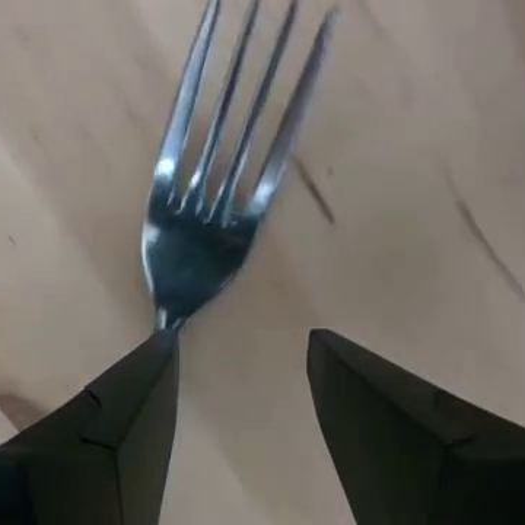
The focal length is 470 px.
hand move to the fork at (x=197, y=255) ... left by 0.010 m, up by 0.017 m and forward by 0.016 m
